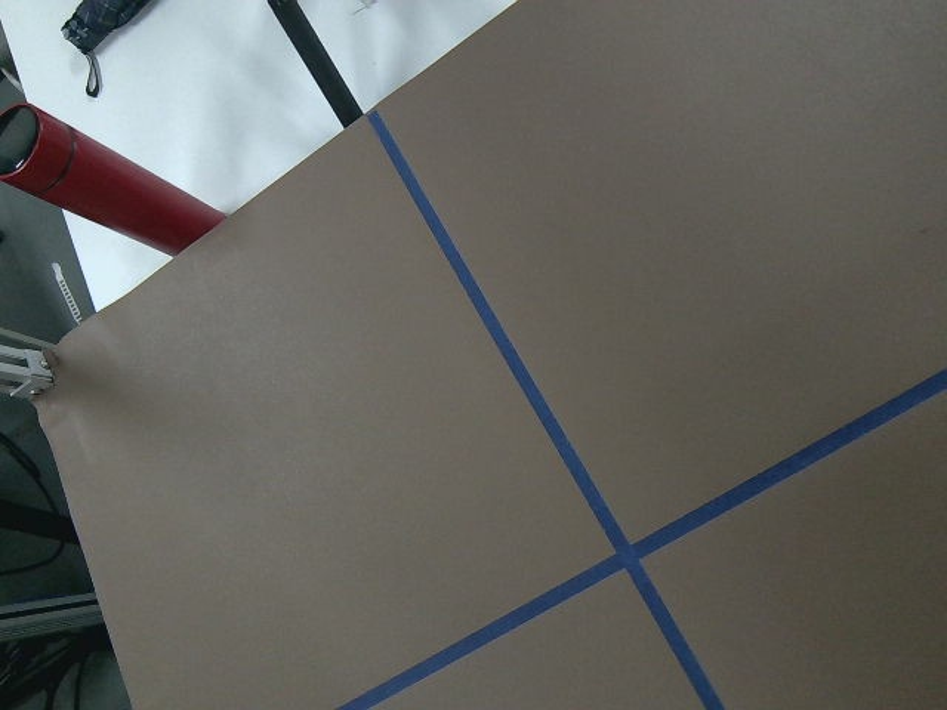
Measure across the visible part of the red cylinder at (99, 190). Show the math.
Physical size ≈ 5.9 cm
Opposite edges: (87, 216), (118, 154)
Size in pixels = √((118 − 87)² + (216 − 154)²) = 69 px
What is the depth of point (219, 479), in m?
0.550
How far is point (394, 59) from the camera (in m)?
0.696
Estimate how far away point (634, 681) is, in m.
0.424
